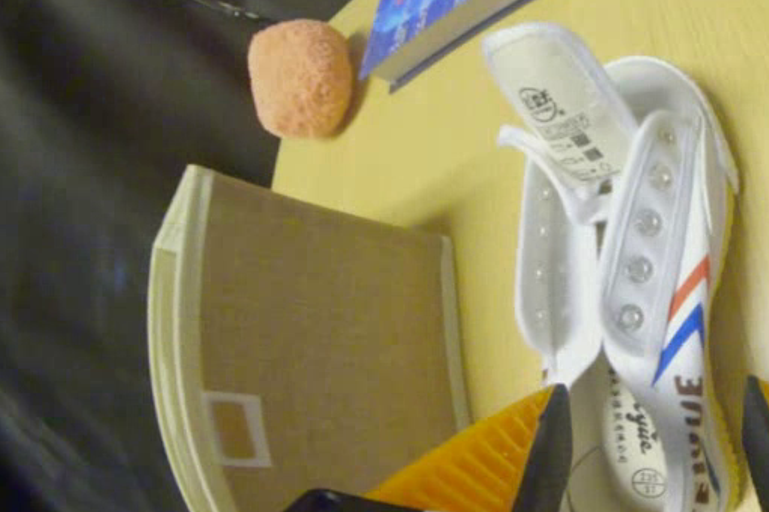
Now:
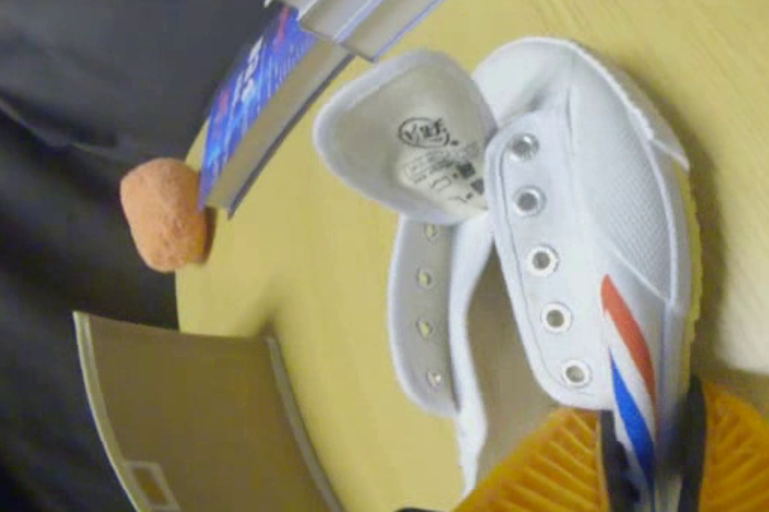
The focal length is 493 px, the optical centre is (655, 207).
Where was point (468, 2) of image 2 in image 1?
out of view
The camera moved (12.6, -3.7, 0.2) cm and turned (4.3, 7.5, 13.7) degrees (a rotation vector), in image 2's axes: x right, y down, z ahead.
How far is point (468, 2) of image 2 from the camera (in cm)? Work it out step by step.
Match in image 1: out of view, so can't triangulate
Depth ≈ 26.9 cm
